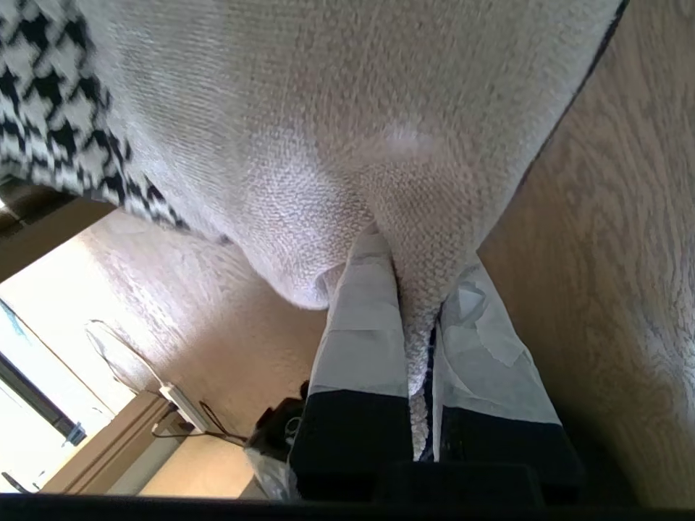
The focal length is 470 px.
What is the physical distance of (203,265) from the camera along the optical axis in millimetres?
889

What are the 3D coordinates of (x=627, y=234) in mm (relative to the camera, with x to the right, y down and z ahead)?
(247, -23, 405)

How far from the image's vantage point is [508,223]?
1.521 ft

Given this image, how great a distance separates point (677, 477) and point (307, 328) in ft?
1.87

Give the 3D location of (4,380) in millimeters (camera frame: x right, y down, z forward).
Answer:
(-2320, 809, 3213)

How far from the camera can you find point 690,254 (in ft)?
1.27

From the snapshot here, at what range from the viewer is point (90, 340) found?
177.5 cm

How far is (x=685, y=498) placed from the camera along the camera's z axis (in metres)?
0.57

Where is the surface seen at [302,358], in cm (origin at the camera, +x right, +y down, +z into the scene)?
(-8.9, 18.9, 91.1)

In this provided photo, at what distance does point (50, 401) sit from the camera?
131.29 inches

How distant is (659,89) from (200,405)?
1484 mm

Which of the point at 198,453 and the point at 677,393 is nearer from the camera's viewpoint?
the point at 677,393

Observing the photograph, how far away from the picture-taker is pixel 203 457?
149.0cm

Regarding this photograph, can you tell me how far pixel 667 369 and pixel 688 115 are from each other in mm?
278

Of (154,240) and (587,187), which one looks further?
(154,240)

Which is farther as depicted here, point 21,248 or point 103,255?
point 103,255

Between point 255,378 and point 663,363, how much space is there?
856mm

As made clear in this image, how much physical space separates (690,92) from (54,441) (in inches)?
159.94

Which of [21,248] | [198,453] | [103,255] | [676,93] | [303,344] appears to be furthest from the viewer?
[198,453]

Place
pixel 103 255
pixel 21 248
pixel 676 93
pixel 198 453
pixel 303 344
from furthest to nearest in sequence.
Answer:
pixel 198 453, pixel 103 255, pixel 303 344, pixel 21 248, pixel 676 93

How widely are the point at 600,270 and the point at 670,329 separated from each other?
92 mm

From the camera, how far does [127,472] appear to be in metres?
1.47

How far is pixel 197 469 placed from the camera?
1.46 metres
